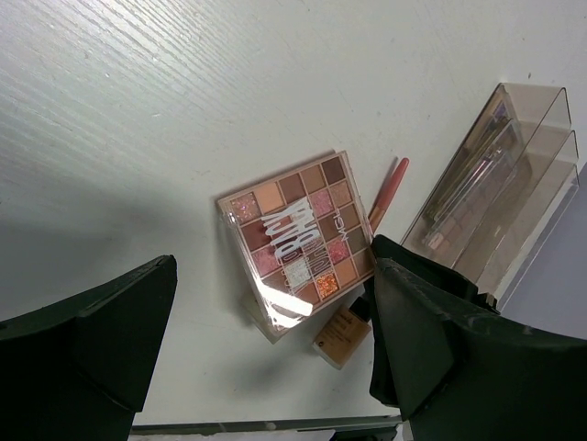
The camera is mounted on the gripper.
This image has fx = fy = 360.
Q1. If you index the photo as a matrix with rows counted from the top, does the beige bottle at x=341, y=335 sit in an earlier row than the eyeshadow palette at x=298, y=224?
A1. no

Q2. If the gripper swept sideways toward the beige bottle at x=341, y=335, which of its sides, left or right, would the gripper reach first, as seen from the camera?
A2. left

